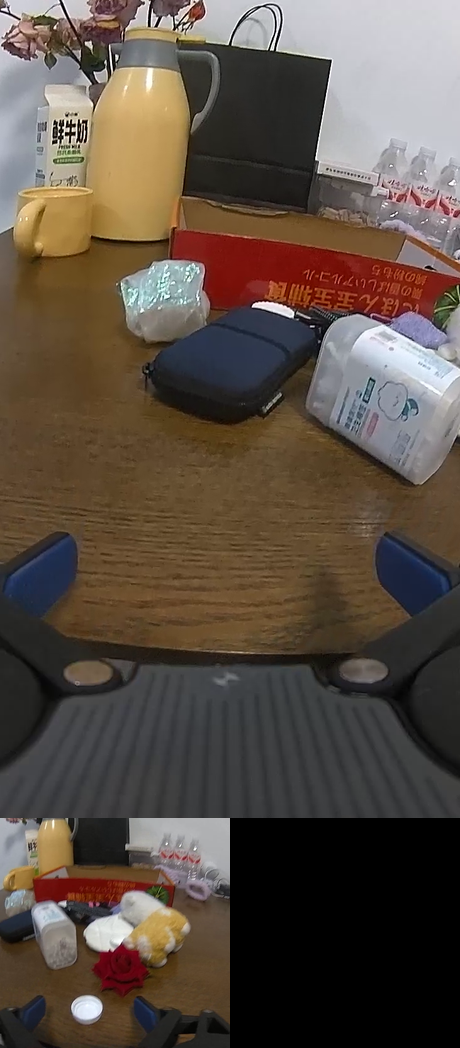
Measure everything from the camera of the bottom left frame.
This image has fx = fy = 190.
Depth of the navy zip case at (14,929) from the viewer? [mm] Leave out the unit.
287
open gripper how much for the white bottle cap at (87,1009)? [mm] Leave out the unit.
31
What is the distance between the white-and-yellow plush toy at (159,930) and the white bottle cap at (87,1009), measured point to point? [mm] Leave out the unit.
129
Depth of the red cardboard box at (105,890) from the viewer? [mm] Leave out the unit.
386
Please determine how far apart the red cardboard box at (105,890) and the navy zip case at (14,929) are. [mm] Leave out the unit.
211
